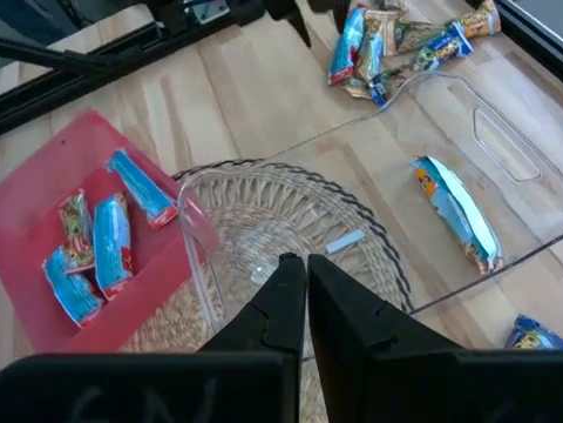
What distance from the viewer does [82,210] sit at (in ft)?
1.46

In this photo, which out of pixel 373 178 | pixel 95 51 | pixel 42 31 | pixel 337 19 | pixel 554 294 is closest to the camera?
pixel 554 294

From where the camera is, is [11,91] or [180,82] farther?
[11,91]

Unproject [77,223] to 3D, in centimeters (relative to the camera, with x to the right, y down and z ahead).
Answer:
(-23.2, 1.4, 43.0)

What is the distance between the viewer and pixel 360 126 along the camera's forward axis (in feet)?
1.44

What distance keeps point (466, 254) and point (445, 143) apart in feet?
0.43

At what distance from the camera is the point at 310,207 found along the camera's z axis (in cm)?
40.0

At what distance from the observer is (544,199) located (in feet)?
1.15

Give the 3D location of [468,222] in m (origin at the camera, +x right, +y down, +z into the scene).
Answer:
(0.160, 0.009, 0.328)

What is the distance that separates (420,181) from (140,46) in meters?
0.48

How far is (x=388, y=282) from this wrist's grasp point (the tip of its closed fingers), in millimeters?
255

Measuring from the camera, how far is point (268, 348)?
0.193 ft

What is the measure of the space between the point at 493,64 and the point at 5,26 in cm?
176.3

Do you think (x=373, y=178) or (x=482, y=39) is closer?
(x=373, y=178)

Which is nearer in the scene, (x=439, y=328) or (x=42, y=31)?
(x=439, y=328)

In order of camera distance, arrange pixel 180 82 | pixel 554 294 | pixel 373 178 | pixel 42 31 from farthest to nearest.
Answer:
pixel 42 31 > pixel 180 82 > pixel 373 178 > pixel 554 294

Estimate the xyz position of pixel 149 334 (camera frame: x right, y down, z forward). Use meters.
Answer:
(-0.130, 0.121, 0.374)

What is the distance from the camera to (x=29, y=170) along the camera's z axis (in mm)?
453

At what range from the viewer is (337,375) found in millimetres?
77

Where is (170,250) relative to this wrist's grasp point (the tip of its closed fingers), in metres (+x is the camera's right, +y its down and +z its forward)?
(-0.110, 0.018, 0.239)

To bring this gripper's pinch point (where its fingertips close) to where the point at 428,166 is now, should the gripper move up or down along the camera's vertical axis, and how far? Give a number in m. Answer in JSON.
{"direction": "up", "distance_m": 0.061}

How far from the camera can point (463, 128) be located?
1.335 ft

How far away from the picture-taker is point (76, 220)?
433 mm

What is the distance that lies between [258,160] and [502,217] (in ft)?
0.84

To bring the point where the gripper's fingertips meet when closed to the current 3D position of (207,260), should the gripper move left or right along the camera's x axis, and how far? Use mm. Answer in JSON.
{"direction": "left", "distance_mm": 86}

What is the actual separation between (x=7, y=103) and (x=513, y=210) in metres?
0.73

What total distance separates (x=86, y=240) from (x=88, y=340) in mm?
124
